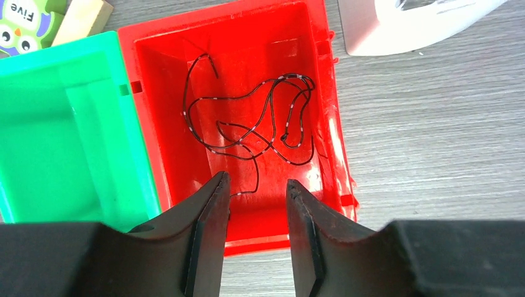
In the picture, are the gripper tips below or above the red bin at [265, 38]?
Below.
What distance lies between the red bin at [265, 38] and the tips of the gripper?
Approx. 11.4cm.
